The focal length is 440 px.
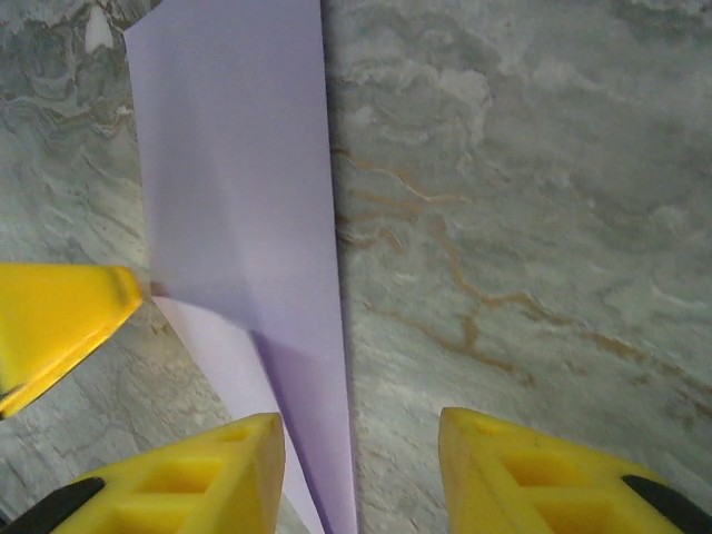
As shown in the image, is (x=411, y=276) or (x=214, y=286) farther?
(x=214, y=286)

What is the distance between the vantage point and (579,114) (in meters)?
0.089

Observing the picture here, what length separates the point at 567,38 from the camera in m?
0.089

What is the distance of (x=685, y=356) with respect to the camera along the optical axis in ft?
0.275

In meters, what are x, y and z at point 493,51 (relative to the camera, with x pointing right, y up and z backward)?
(0.030, 0.048, -0.097)

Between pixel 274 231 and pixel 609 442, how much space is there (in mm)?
105

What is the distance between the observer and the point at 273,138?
135 millimetres

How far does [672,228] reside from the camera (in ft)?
0.272

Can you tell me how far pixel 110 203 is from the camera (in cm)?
19.0

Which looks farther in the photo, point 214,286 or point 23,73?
point 23,73

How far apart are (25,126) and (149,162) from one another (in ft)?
0.371

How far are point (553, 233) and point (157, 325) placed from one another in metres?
0.157

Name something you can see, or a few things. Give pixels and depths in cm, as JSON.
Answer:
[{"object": "paper plane", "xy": [240, 188], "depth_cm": 14.5}]

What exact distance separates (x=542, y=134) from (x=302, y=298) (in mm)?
81

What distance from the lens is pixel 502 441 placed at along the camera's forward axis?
2.94 inches

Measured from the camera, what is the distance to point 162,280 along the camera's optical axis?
0.575 ft

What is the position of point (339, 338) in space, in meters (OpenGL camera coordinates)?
(-0.005, -0.021, -0.129)

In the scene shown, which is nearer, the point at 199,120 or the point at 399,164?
the point at 399,164
